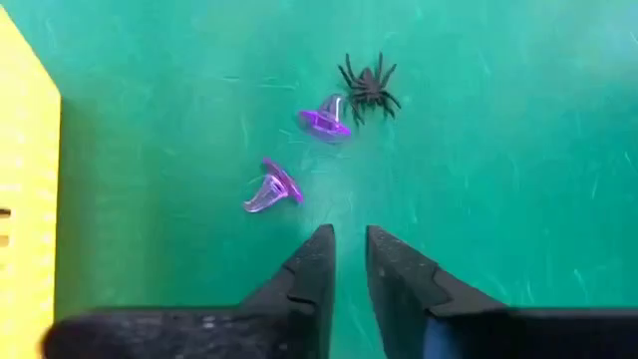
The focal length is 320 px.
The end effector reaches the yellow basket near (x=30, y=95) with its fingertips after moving 94 mm left, 48 mm up and 2 mm back.
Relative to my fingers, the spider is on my right.
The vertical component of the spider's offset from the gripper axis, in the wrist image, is 42 mm up.
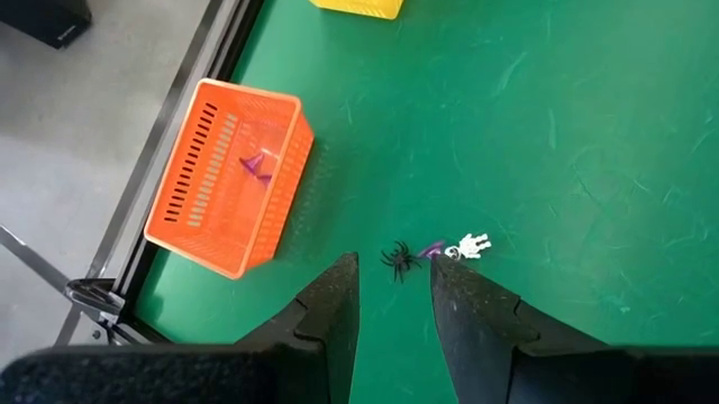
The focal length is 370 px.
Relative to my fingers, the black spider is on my right.
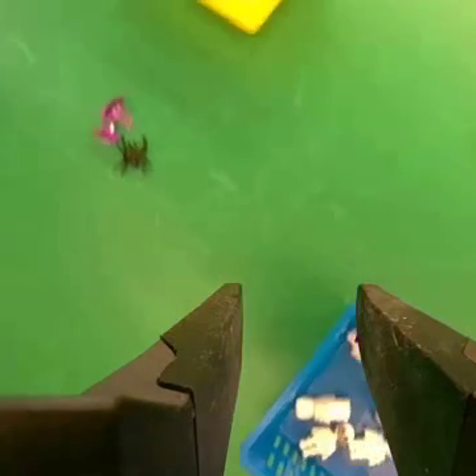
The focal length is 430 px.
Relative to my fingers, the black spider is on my left.
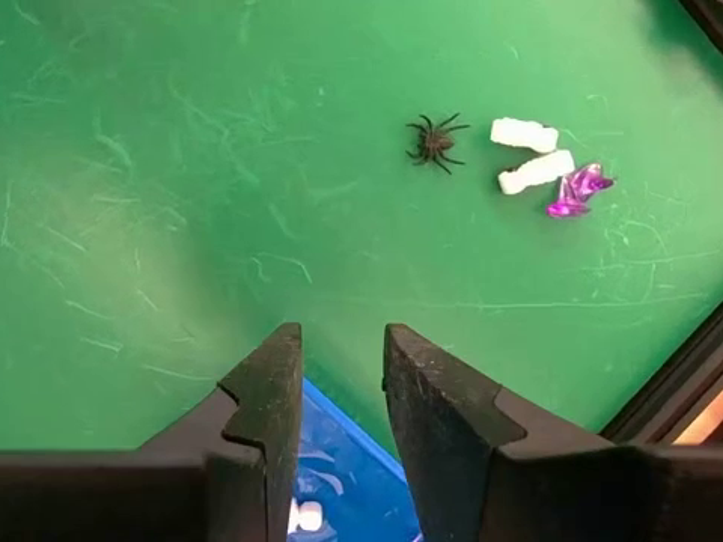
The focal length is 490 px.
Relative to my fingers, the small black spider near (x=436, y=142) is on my right.
